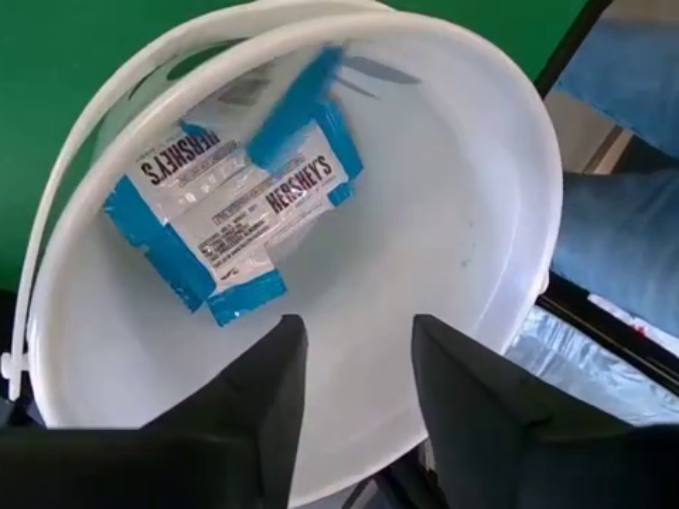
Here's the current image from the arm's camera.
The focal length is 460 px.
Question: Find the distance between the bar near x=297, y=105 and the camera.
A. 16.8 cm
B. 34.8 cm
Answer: A.

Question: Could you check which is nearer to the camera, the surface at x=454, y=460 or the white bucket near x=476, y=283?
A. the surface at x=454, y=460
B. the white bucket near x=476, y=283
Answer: A.

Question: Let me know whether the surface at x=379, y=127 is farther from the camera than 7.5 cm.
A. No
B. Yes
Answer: B.

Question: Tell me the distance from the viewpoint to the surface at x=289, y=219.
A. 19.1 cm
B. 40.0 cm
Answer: A.

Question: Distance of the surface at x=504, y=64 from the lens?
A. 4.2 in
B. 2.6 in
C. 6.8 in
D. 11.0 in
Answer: A.

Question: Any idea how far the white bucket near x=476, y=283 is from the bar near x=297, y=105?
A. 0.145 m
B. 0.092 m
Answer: B.

